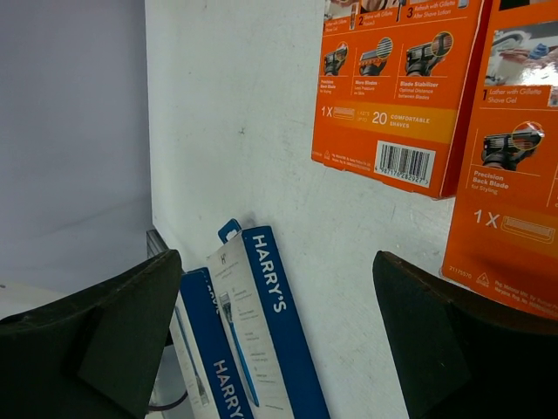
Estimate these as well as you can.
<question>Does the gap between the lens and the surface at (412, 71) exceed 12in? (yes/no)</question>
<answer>No</answer>
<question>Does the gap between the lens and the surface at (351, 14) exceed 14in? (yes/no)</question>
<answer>No</answer>
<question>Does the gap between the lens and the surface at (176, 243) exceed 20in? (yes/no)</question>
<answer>Yes</answer>
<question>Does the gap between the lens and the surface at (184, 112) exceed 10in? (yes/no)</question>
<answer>Yes</answer>
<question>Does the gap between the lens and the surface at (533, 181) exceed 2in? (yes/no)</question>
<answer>Yes</answer>
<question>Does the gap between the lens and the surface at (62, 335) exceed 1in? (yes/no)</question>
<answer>Yes</answer>
